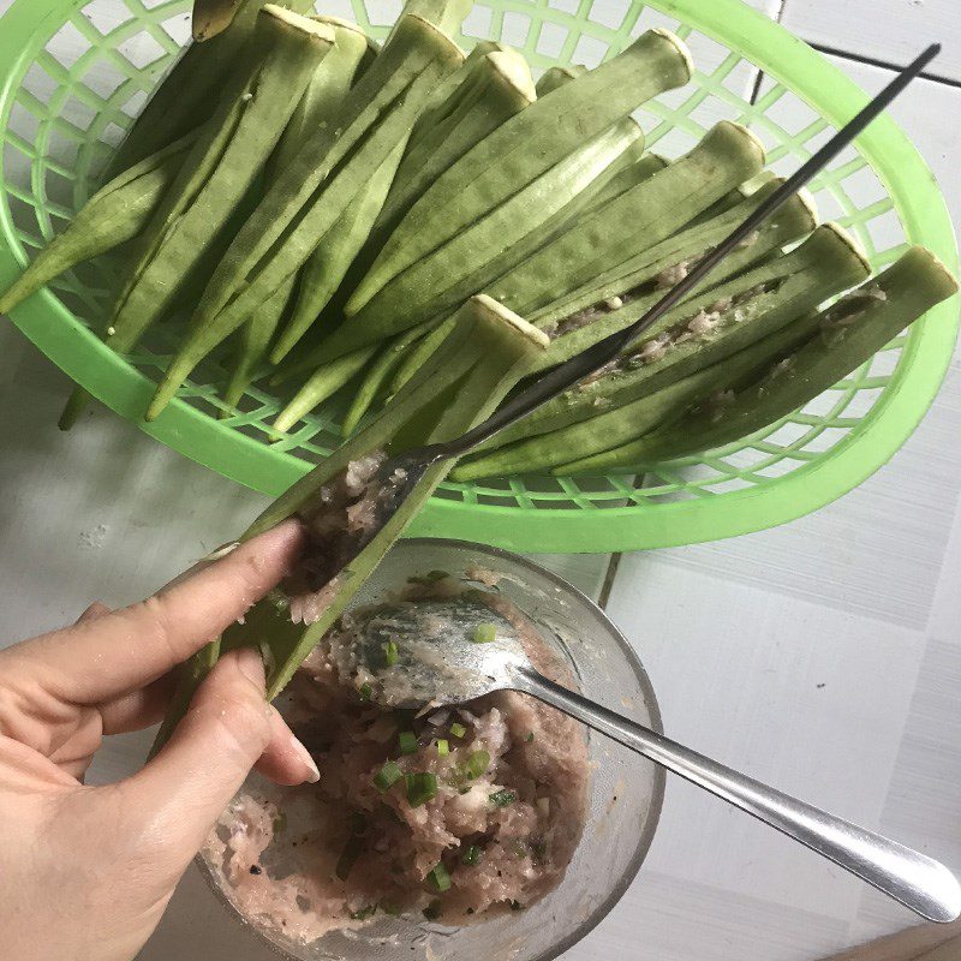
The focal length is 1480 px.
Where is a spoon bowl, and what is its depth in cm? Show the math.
Position in the image: (430, 652)
Opposite edges: (334, 655), (521, 650)
Apparent span = √((521 - 334)² + (655 - 650)²) = 187 px
Physical span ≈ 5.8 cm
Depth = focal length × physical span / apparent span = 1480 × 5.8 / 187 = 45.9 cm
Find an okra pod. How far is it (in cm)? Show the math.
Position in the image: (467, 412)
Opposite edges: (157, 747), (514, 318)
Apparent span = √((514 - 157)² + (747 - 318)²) = 558 px
Physical span ≈ 14.9 cm
Depth = focal length × physical span / apparent span = 1480 × 14.9 / 558 = 39.5 cm
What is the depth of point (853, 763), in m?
0.540
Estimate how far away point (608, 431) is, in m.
0.508
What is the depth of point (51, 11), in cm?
48.4
